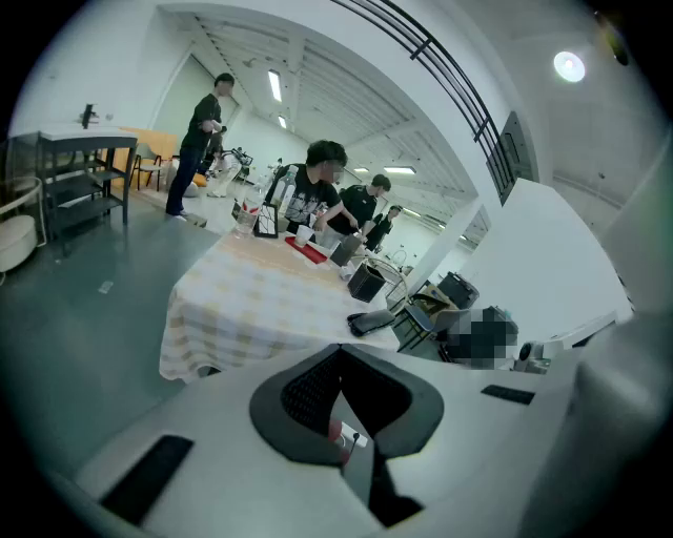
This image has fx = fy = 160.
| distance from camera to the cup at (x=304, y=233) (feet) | 2.2 |
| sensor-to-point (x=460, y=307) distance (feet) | 6.4 |
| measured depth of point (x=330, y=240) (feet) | 6.4 |
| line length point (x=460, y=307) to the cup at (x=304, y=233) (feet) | 7.9 |
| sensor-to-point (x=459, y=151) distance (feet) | 5.0 |
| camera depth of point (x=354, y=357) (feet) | 0.3 |
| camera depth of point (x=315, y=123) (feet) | 10.6 |
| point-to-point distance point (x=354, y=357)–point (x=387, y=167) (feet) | 13.7 |
